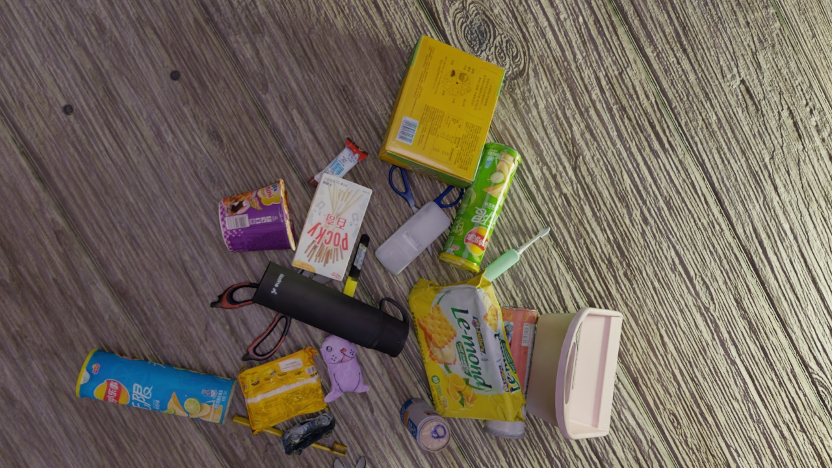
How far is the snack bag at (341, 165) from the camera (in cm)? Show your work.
Edge pixels: (353, 141), (313, 186)
Physical span parallel to the image plane ≈ 9.8 cm
Span in pixels = √((353 − 313)² + (186 − 141)²) = 60 px
Focal length ≈ 600 px
Depth = focal length × physical span ÷ span in pixels = 600 × 9.8 ÷ 60 = 98.0 cm
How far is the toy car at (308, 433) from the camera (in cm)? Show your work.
Edge pixels: (283, 449), (333, 416)
Physical span parallel to the image plane ≈ 9.4 cm
Span in pixels = √((333 − 283)² + (449 − 416)²) = 60 px
Depth = focal length × physical span ÷ span in pixels = 600 × 9.4 ÷ 60 = 94.0 cm
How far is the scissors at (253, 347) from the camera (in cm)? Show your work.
Edge pixels: (311, 272), (242, 360)
Physical span parallel to the image plane ≈ 17.9 cm
Span in pixels = √((311 − 242)² + (360 − 272)²) = 112 px
Depth = focal length × physical span ÷ span in pixels = 600 × 17.9 ÷ 112 = 95.9 cm
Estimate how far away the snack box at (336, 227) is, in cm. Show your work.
Edge pixels: (347, 180), (315, 273)
Physical span parallel to the image plane ≈ 15.8 cm
Span in pixels = √((347 − 315)² + (273 − 180)²) = 98 px
Depth = focal length × physical span ÷ span in pixels = 600 × 15.8 ÷ 98 = 96.7 cm
